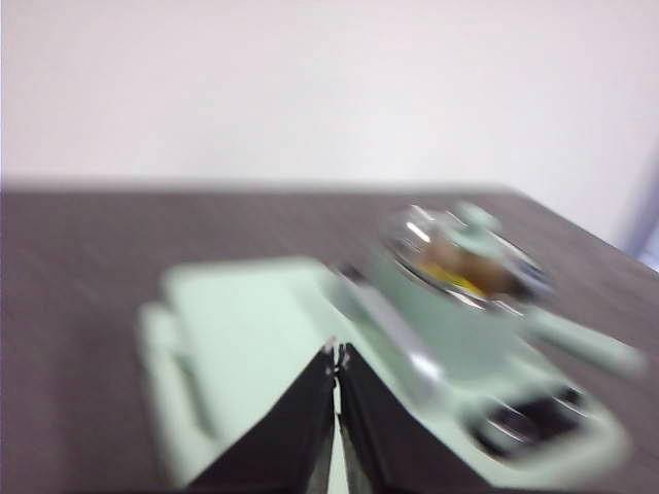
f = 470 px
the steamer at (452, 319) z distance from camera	39 cm
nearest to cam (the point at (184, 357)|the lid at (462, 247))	The point at (184, 357)
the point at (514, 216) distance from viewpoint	100 cm
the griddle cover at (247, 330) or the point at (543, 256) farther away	The point at (543, 256)
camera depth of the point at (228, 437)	29 cm
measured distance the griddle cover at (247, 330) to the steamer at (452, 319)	17 cm
